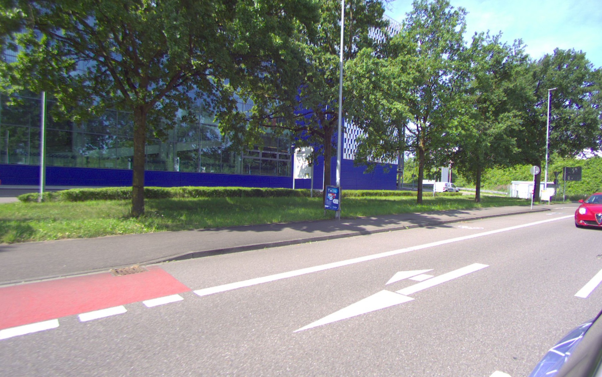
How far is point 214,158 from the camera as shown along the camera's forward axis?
5534 centimetres

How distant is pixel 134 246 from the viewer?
722 centimetres

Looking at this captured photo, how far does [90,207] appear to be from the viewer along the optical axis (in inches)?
563

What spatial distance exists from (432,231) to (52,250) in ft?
34.5

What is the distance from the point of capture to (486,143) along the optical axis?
2310 centimetres

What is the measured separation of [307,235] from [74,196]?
1345cm

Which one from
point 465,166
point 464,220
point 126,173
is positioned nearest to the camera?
point 464,220

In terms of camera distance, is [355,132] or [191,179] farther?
[355,132]

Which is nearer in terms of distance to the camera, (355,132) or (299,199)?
(299,199)

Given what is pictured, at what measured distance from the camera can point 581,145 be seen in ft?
111

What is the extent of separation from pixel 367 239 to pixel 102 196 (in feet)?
47.9

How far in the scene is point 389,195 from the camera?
113 feet

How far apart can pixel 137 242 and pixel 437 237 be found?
821 cm

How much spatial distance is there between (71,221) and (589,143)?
135 ft

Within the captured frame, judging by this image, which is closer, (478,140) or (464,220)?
(464,220)

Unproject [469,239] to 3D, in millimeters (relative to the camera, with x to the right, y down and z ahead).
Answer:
(4871, 1413, 9672)

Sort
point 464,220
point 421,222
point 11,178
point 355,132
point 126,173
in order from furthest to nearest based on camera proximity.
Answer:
point 355,132
point 126,173
point 11,178
point 464,220
point 421,222

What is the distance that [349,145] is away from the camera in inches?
2022

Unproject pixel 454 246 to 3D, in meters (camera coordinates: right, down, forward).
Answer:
(3.90, 1.42, 8.50)

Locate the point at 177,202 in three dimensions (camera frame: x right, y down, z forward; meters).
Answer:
(-6.52, 0.70, 17.36)

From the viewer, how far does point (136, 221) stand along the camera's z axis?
35.1 ft

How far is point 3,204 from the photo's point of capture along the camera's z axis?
48.1ft

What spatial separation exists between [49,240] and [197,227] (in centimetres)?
348
